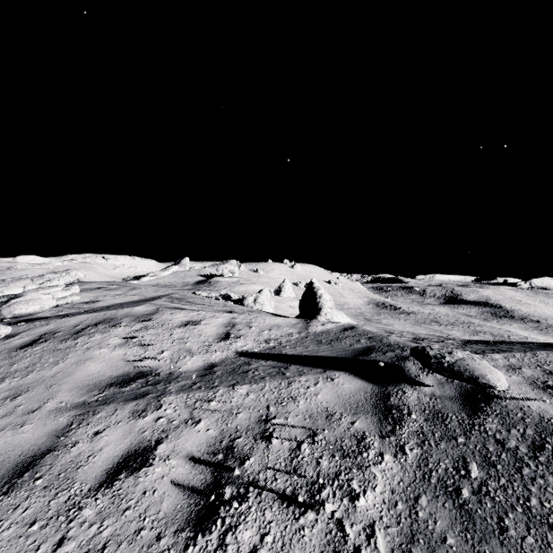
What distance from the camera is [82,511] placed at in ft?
8.54

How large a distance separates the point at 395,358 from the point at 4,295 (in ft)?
38.3

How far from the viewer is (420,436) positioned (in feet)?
10.6

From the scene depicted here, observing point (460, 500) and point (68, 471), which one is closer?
point (460, 500)

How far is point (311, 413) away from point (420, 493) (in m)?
1.35

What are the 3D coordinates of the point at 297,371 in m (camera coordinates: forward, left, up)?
(4.65, -0.33, -1.56)

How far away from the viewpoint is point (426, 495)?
2.60 metres

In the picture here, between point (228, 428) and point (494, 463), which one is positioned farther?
point (228, 428)

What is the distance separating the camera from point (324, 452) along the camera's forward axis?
3.09m

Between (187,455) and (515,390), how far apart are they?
4.10 m

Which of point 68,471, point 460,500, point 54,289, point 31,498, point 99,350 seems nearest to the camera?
point 460,500

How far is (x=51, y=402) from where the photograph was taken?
4057 millimetres

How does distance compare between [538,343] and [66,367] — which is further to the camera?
[538,343]

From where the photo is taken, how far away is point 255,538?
2.34 meters

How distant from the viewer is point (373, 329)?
297 inches

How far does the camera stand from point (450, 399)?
373cm

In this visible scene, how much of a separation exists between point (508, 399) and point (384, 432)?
5.37 ft

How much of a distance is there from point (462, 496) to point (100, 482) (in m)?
3.42

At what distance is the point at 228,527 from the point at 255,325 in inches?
202

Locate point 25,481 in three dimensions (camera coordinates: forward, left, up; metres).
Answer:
(2.91, 2.58, -2.12)

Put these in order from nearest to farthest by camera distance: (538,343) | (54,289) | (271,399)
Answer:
(271,399) → (538,343) → (54,289)

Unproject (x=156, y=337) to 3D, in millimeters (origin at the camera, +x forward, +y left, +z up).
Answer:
(6227, 2624, -1349)

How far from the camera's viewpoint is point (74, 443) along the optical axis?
3349 mm
